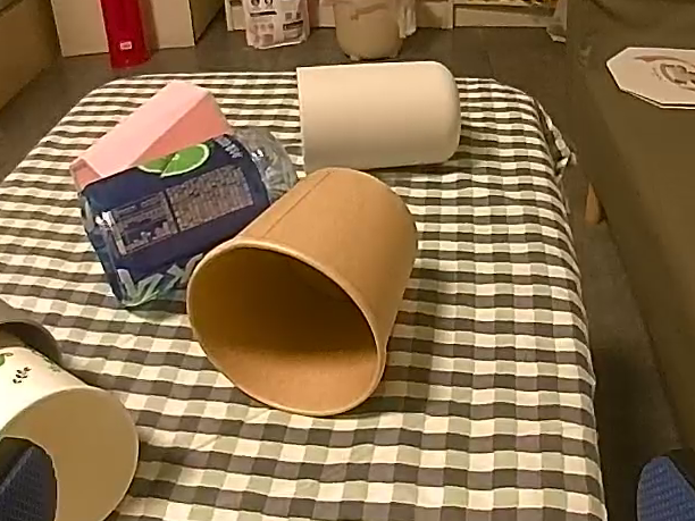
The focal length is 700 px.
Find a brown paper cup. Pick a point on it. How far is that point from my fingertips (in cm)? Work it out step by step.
Where the fingertips would meet: pixel (357, 437), depth ≈ 12.9 cm
Brown paper cup: pixel (296, 304), depth ≈ 35.2 cm
Ahead = object depth - fingertip depth = 35.2 - 12.9 = 22.3 cm
Right of the fingertips ≈ -2.9 cm
Down from the fingertips ≈ -0.6 cm
Distance = sqrt(ahead^2 + right^2 + down^2) = sqrt(22.3^2 + (-2.9)^2 + (-0.6)^2) = 22.5 cm
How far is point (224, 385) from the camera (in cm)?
32.2
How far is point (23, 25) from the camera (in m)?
1.891
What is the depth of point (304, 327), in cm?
34.4
